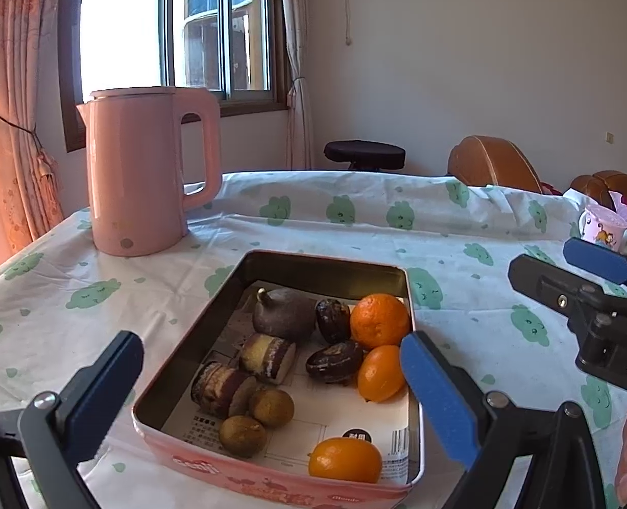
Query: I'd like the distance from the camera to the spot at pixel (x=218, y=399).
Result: 16.0 cm
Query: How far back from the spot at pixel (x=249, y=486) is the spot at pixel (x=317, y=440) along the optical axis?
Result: 4.7 cm
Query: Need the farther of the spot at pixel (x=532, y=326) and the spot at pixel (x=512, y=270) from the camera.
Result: the spot at pixel (x=532, y=326)
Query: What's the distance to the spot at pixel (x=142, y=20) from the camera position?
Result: 93.7 cm
